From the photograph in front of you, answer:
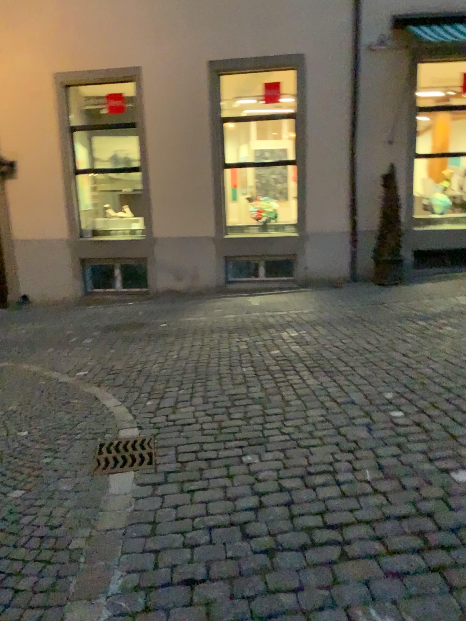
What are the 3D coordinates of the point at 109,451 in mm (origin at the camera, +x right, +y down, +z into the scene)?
(-805, 969, 3371)

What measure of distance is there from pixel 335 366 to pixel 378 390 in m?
0.77

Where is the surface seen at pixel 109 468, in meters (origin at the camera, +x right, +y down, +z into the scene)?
(-0.75, 1.00, 3.12)

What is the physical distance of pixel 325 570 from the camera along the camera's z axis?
6.84ft

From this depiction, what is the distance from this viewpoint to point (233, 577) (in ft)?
6.87

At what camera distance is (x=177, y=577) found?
2123 mm

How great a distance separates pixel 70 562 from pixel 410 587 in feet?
4.64

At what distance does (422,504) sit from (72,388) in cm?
332

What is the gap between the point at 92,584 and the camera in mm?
2105

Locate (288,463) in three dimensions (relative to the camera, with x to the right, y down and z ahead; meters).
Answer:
(0.34, 0.95, 3.05)

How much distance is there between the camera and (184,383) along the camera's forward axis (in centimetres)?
481

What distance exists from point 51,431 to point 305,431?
184 centimetres

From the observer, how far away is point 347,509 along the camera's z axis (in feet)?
8.20

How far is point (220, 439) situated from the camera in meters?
3.49

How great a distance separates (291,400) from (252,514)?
66.8 inches

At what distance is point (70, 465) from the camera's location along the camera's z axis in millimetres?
3176

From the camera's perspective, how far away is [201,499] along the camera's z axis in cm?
271
